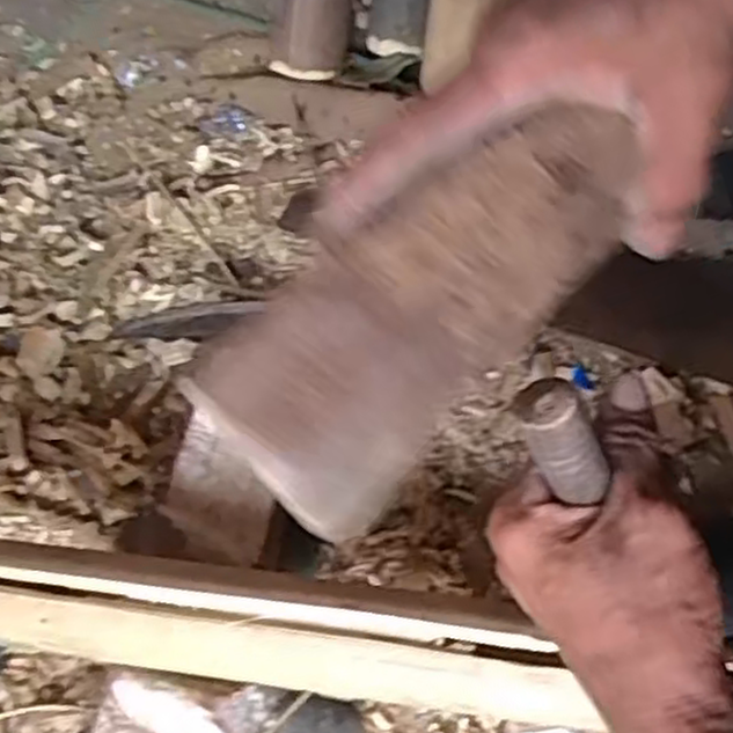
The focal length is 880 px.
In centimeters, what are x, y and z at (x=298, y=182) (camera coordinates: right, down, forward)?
(-5.5, -14.9, 69.3)

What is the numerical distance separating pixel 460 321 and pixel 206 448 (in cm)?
30.6

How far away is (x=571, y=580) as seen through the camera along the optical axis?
33.6 cm

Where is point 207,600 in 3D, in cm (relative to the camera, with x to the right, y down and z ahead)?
(-7.8, 11.3, 44.6)

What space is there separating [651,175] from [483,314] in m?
0.07

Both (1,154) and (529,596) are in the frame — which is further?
(1,154)

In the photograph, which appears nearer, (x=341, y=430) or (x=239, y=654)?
(x=341, y=430)

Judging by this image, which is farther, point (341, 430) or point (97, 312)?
point (97, 312)

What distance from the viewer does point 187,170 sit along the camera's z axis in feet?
2.33

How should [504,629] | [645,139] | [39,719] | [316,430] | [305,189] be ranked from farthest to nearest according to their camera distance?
1. [305,189]
2. [39,719]
3. [504,629]
4. [645,139]
5. [316,430]

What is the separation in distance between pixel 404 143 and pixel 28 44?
657 millimetres

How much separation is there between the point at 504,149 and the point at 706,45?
7.0cm

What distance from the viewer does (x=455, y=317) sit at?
269mm

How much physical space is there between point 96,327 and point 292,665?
299 mm

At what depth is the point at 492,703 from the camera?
44.3 centimetres

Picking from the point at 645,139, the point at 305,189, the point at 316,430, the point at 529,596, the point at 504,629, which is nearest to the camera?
the point at 316,430

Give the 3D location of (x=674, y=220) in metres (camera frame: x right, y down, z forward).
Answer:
(0.105, -0.050, 0.294)

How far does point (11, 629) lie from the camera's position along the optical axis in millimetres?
440

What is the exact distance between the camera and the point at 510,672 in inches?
17.22

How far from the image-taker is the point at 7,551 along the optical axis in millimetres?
455

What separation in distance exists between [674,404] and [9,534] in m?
0.43

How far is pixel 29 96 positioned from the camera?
2.485ft

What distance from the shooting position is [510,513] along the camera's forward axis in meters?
0.36
